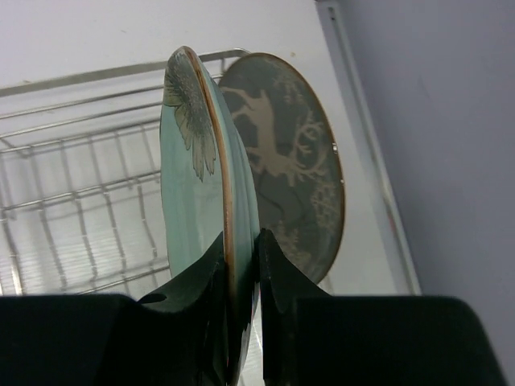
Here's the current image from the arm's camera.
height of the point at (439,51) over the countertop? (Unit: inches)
4.6 inches

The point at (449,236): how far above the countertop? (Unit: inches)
1.9 inches

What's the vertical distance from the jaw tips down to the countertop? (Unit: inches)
9.8 inches

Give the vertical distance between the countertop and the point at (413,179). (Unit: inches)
0.6 inches

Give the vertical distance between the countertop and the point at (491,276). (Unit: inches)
3.5 inches

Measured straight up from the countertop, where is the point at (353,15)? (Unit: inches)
0.0 inches

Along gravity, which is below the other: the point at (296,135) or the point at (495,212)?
the point at (495,212)

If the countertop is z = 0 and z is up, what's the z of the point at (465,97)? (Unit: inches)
5.1 inches

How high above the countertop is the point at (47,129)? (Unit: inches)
0.0 inches

